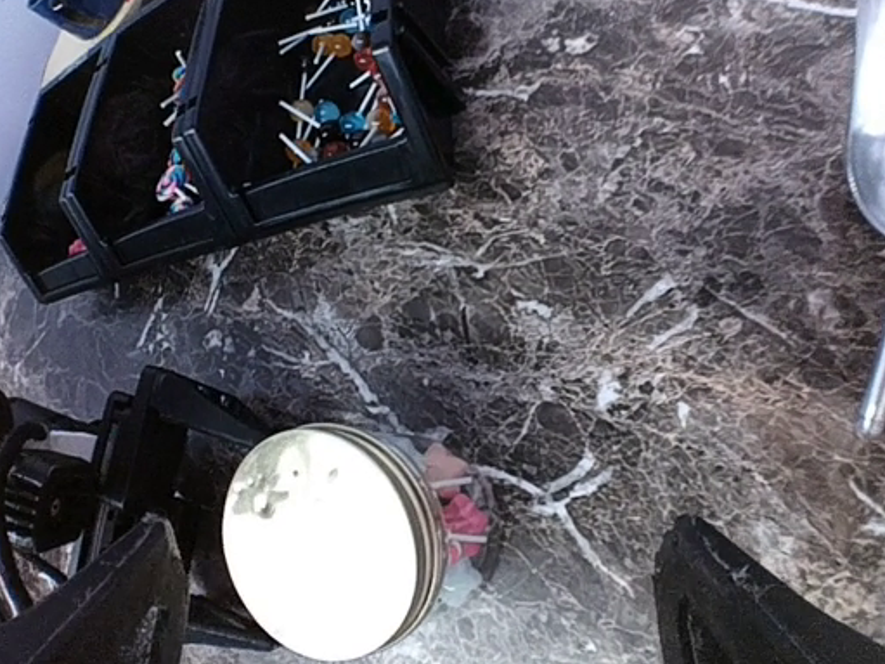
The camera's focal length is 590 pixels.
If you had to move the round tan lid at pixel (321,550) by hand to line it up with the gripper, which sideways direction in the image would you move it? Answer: right
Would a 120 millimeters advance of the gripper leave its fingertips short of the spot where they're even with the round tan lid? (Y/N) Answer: N
